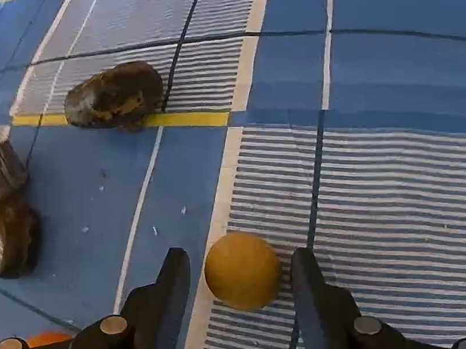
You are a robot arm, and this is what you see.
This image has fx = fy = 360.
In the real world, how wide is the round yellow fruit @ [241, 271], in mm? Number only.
26
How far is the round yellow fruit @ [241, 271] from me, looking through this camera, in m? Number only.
0.11
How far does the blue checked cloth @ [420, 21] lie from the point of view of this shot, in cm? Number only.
14
